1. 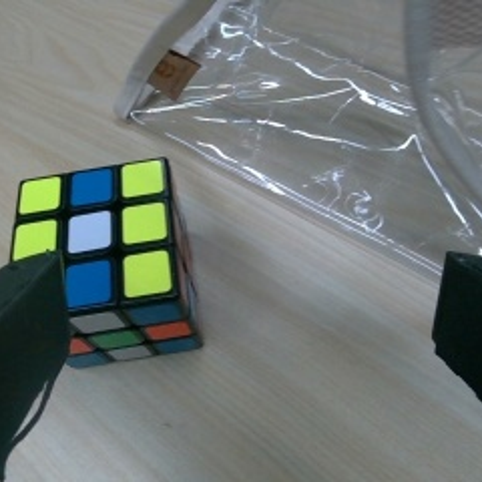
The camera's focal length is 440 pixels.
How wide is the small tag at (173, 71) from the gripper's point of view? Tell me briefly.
16 millimetres or so.
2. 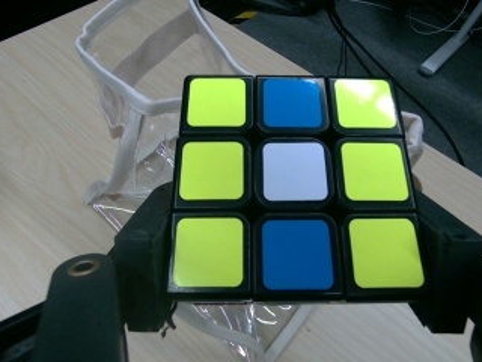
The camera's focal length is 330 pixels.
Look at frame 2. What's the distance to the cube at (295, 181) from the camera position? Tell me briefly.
Approximately 80 millimetres.
